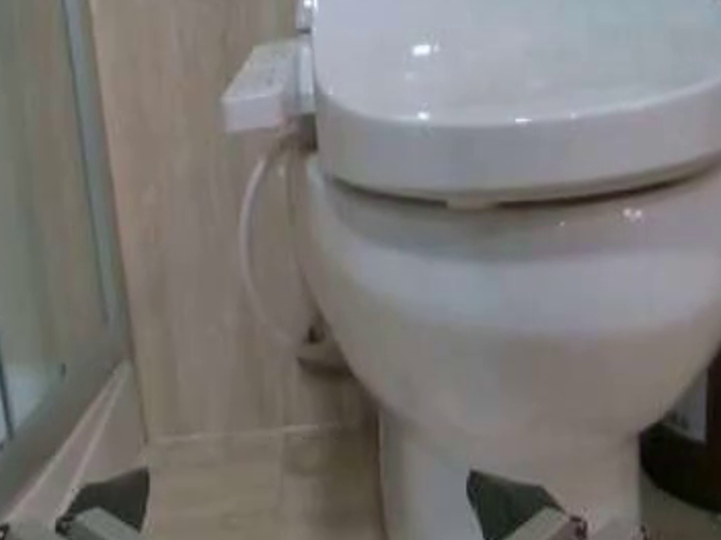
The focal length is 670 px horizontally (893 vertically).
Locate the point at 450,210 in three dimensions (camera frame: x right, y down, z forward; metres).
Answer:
(0.066, -0.033, 0.509)

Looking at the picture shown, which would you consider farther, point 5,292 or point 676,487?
point 676,487

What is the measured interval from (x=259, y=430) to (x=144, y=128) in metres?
0.471

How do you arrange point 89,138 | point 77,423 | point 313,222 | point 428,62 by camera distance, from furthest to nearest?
point 89,138, point 77,423, point 313,222, point 428,62

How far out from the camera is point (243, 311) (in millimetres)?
1209

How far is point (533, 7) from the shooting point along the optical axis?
0.663 metres

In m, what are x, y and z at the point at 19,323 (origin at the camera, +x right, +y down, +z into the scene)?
(-0.464, 0.055, 0.861)

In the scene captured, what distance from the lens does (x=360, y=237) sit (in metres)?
0.594

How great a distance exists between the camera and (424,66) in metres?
0.584

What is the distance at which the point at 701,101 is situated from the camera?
480mm

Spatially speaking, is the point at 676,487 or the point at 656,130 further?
the point at 676,487

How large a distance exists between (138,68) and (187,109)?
0.101m

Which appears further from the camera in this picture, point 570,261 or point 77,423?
point 77,423

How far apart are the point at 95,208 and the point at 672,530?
0.971 m

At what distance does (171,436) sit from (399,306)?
0.821 metres

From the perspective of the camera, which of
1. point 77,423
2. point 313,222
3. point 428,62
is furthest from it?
point 77,423

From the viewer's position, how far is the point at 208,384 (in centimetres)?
123.7

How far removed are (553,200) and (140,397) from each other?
95.9 cm

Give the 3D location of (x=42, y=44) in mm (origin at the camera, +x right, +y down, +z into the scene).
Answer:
(-527, -282, 1052)

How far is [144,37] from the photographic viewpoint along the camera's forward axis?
3.687 feet

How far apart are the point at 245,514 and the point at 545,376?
2.190 feet

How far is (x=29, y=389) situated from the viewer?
2.849 feet

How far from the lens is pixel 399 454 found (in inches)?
28.76
